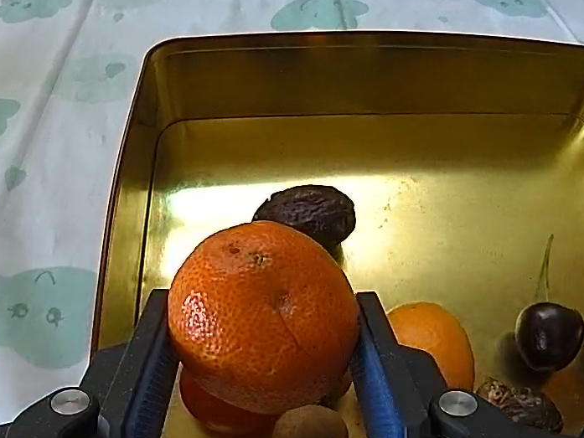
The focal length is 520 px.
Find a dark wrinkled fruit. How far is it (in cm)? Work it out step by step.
Position in the image: (322, 213)
Opposite edges: (273, 194), (353, 229)
Size in pixels = sqrt((353 - 273)**2 + (229 - 194)**2) = 87 px
Real size ~ 3.2 cm
Distance = focal length * real size / size in pixels = 520 * 3.2 / 87 = 19.1 cm
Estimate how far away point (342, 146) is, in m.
0.239
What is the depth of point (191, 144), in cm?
24.0
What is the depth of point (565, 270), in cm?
19.2
